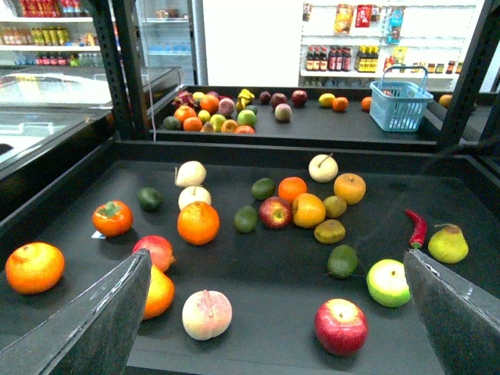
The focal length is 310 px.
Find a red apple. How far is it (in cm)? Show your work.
Location: (341, 325)
Edges: (332, 353), (349, 301)
Size in the image = √((349 − 332)² + (353 − 301)²) = 55 px
Actual size ≈ 8.8 cm
Distance from the camera = focal length × actual size / size in the image = 310 × 8.8 / 55 = 49.6 cm
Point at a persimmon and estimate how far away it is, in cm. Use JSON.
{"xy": [113, 218], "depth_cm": 73.3}
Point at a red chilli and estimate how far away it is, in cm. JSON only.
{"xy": [418, 226], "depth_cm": 80.3}
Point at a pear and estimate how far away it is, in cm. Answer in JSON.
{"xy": [447, 243], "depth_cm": 69.5}
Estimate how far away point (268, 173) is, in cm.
109.2
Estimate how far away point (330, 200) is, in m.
0.856
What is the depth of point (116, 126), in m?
1.238
